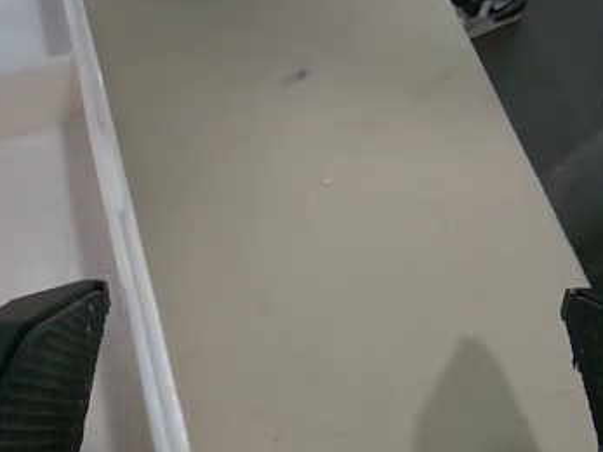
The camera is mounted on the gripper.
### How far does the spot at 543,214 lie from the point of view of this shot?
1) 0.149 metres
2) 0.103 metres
1

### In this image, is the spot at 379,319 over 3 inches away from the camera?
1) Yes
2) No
1

